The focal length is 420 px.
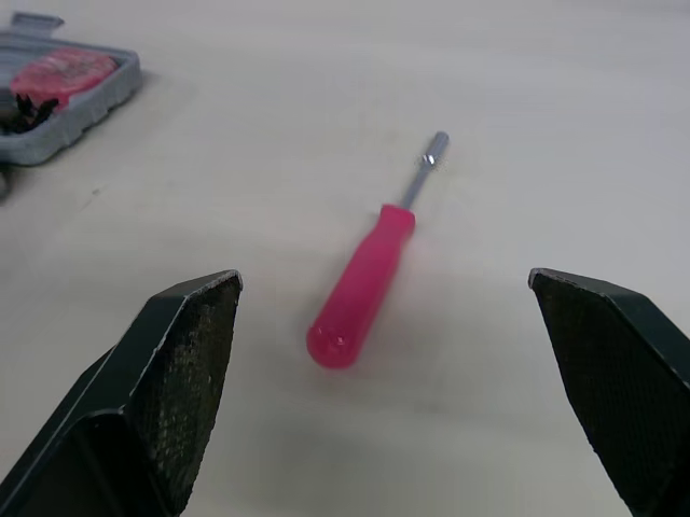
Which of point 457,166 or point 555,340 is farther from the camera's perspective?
point 457,166

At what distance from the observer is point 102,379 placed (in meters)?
0.058

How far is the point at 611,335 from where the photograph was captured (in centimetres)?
7.1

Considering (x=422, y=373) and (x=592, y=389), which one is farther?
(x=422, y=373)

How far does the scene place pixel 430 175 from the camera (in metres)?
0.239

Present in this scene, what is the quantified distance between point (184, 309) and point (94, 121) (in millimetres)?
244

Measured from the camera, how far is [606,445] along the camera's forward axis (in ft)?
0.238

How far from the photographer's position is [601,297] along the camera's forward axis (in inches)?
2.89

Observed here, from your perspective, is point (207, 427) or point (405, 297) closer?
point (207, 427)

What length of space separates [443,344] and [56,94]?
269 mm

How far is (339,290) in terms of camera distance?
0.170m

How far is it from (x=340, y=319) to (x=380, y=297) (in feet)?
0.074

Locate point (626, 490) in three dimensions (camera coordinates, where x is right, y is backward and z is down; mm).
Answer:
(45, -67, 37)

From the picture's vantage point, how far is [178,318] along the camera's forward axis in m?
0.069

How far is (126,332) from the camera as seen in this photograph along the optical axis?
0.214ft

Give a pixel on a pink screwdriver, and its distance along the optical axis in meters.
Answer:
(367, 276), 0.178 meters

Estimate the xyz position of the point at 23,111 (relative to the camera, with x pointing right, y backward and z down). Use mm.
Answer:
(-192, -251, -88)

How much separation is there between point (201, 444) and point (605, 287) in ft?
0.258
